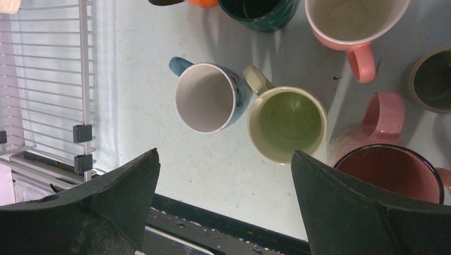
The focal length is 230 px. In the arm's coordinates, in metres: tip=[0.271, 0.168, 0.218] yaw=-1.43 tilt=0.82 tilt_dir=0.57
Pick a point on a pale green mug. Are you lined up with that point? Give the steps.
Pale green mug: pixel (287, 117)
Going straight down, the gripper lands at: (282, 118)
Error right in the image ≈ 0.006 m
Error up in the image ≈ 0.002 m
Image right, in the arm's axes = (cos(yaw), sin(yaw)) = (cos(-1.43), sin(-1.43)) = (0.140, -0.990)
Image up, in the arm's axes = (-sin(yaw), cos(yaw)) = (0.990, 0.140)
Move = error right × image right + error up × image up = 0.006 × (0.140, -0.990) + 0.002 × (0.990, 0.140) = (0.003, -0.006) m
Goal = tip + move = (0.271, 0.168) + (0.003, -0.006) = (0.274, 0.162) m
Length of the move = √(0.003² + (-0.006)²) = 0.007 m
Lined up (within 0.02 m)? 0.007 < 0.02, so yes
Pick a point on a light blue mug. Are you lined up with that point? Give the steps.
Light blue mug: pixel (213, 92)
Going straight down, the gripper lands at: (282, 118)
Error right in the image ≈ -0.100 m
Error up in the image ≈ 0.036 m
Image right, in the arm's axes = (cos(yaw), sin(yaw)) = (cos(-1.43), sin(-1.43)) = (0.140, -0.990)
Image up, in the arm's axes = (-sin(yaw), cos(yaw)) = (0.990, 0.140)
Move = error right × image right + error up × image up = -0.100 × (0.140, -0.990) + 0.036 × (0.990, 0.140) = (0.022, 0.104) m
Goal = tip + move = (0.271, 0.168) + (0.022, 0.104) = (0.293, 0.272) m
Length of the move = √(0.022² + 0.104²) = 0.106 m
Lined up (within 0.02 m)? 0.106 ≥ 0.02, so no
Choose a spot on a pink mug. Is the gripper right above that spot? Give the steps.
Pink mug: pixel (350, 22)
Going straight down, the gripper lands at: (282, 118)
Error right in the image ≈ 0.078 m
Error up in the image ≈ 0.124 m
Image right, in the arm's axes = (cos(yaw), sin(yaw)) = (cos(-1.43), sin(-1.43)) = (0.140, -0.990)
Image up, in the arm's axes = (-sin(yaw), cos(yaw)) = (0.990, 0.140)
Move = error right × image right + error up × image up = 0.078 × (0.140, -0.990) + 0.124 × (0.990, 0.140) = (0.134, -0.060) m
Goal = tip + move = (0.271, 0.168) + (0.134, -0.060) = (0.405, 0.108) m
Length of the move = √(0.134² + (-0.060)²) = 0.147 m
Lined up (within 0.02 m)? 0.147 ≥ 0.02, so no
